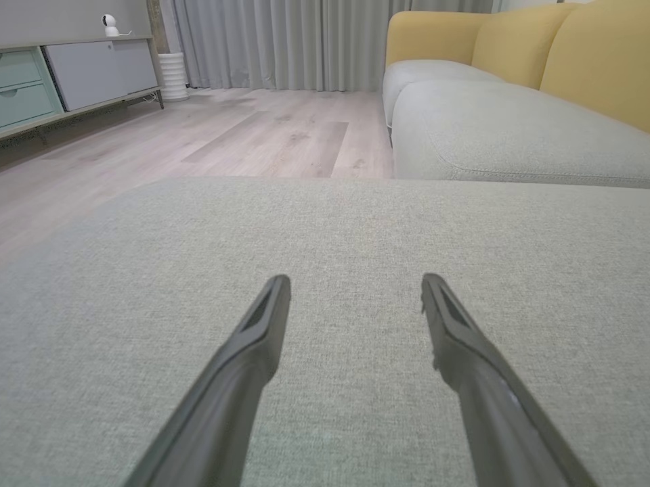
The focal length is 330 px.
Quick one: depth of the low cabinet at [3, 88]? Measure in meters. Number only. 1.530
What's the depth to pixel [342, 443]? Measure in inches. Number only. 5.5
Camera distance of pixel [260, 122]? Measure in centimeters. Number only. 227.4
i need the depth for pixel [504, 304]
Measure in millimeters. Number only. 195
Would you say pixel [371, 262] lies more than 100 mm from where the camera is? Yes.
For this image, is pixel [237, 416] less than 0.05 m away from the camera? No.
